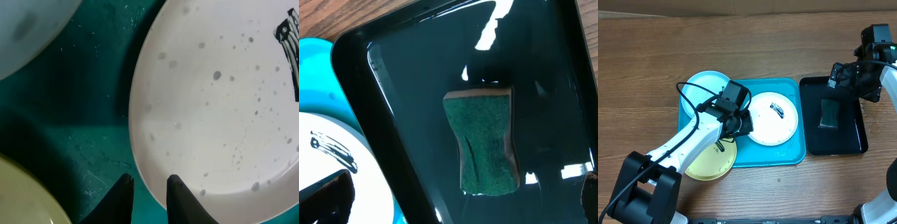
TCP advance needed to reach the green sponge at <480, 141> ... 0.09 meters
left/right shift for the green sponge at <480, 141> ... right by 0.01 meters
